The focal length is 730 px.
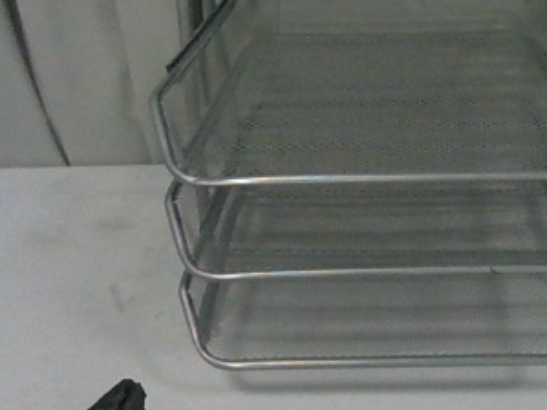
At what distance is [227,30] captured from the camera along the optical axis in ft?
1.879

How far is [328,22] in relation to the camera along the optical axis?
655 mm

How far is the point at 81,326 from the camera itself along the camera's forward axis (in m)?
0.540

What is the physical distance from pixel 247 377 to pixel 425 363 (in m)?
0.116

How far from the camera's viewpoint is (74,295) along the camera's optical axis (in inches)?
22.56

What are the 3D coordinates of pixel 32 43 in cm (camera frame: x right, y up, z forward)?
(-21.1, 14.3, 67.1)

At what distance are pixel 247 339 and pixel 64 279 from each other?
0.171m

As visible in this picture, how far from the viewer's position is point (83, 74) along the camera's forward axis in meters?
0.690

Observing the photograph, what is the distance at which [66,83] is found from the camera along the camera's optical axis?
2.275ft

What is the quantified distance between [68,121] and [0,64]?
76mm

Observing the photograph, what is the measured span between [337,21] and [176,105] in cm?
27.8

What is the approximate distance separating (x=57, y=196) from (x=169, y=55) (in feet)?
0.558

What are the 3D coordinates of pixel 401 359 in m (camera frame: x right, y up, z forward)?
(0.081, -0.098, 0.453)

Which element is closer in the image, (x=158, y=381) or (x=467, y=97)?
(x=158, y=381)

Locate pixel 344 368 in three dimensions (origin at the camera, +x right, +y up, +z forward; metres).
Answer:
(0.045, -0.103, 0.453)

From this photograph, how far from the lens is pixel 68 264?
0.609 metres

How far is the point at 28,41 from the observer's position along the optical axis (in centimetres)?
67.2

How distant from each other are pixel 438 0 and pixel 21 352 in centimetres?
44.0

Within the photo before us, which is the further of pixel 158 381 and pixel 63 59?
pixel 63 59

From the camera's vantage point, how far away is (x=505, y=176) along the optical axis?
36.8 centimetres
